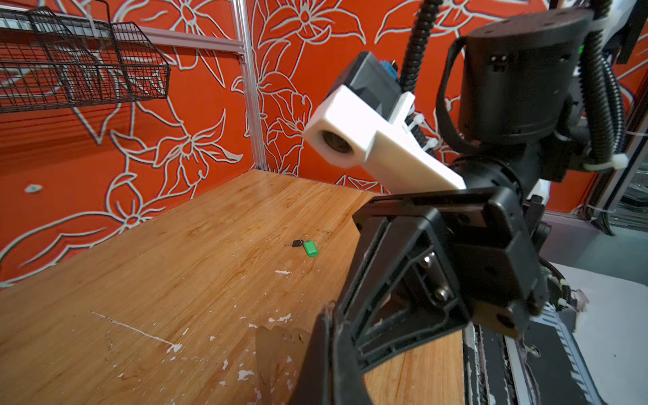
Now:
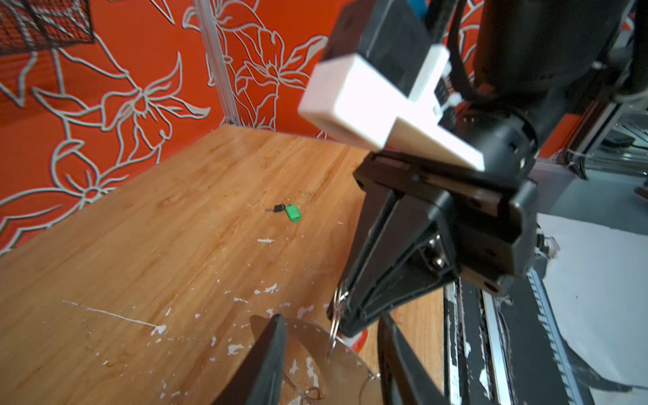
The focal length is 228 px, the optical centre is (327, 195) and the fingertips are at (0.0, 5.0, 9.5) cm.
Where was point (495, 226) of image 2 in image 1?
[487, 238]
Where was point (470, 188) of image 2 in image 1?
[458, 206]
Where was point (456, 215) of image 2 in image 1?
[448, 232]
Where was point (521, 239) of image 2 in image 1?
[515, 244]
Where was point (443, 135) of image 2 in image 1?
[422, 155]
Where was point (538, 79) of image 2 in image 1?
[509, 133]
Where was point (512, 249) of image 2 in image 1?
[507, 254]
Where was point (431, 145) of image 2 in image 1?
[413, 165]
